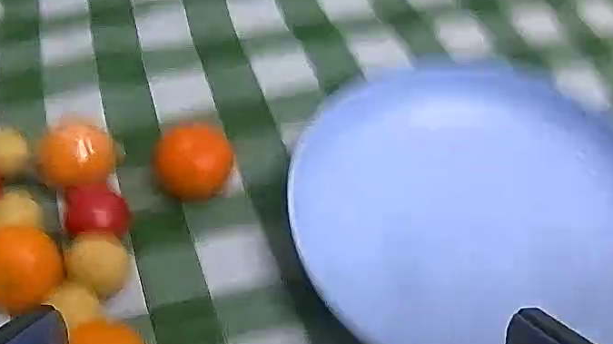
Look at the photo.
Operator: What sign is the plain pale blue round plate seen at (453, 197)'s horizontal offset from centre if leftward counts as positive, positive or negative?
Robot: negative
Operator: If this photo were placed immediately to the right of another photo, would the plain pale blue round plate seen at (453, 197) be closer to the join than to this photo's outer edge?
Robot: no
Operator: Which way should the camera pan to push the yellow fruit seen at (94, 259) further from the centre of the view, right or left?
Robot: right
